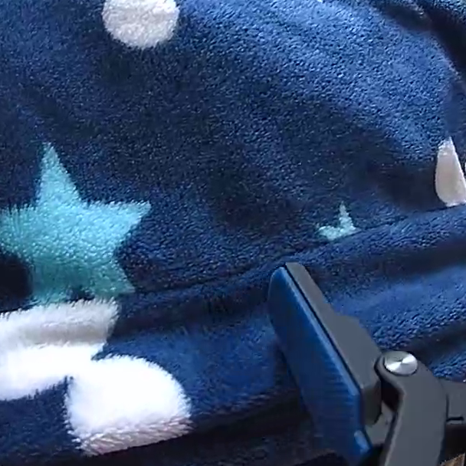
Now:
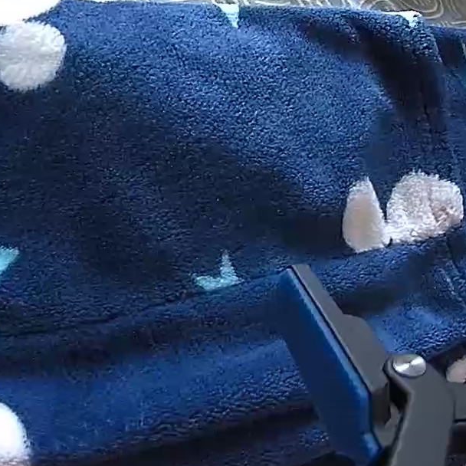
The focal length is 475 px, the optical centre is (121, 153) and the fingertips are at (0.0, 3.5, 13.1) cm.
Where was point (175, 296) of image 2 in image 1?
[304, 246]
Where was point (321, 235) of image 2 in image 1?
[419, 189]
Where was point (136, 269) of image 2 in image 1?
[266, 220]
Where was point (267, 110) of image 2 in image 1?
[362, 74]
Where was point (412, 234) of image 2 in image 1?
out of view
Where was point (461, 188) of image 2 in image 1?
out of view
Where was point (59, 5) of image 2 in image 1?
out of view
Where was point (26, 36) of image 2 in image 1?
out of view
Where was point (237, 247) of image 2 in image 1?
[351, 198]
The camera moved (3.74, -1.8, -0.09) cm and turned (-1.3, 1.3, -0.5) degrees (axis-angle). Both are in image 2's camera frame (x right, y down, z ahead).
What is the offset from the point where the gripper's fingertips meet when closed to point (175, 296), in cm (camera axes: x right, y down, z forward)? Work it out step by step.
Match in image 1: (304, 246)
Lens distortion: too large to triangulate
Depth ~ 14.2 cm
Right of the camera ~ 1.7 cm
Down from the camera ~ 4.5 cm
Offset = (right, down, depth) - fingertips = (1.7, 4.5, 14.2) - (0.0, 3.5, 13.1) = (1.7, 1.0, 1.1) cm
Between the fingers? maybe
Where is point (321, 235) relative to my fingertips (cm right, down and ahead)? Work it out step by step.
Match in image 1: (419, 189)
Lens distortion: too large to triangulate
Depth ~ 15.7 cm
Right of the camera ~ 7.2 cm
Down from the camera ~ 2.9 cm
Offset = (right, down, depth) - fingertips = (7.2, 2.9, 15.7) - (0.0, 3.5, 13.1) = (7.2, -0.6, 2.6) cm
Between the fingers? no
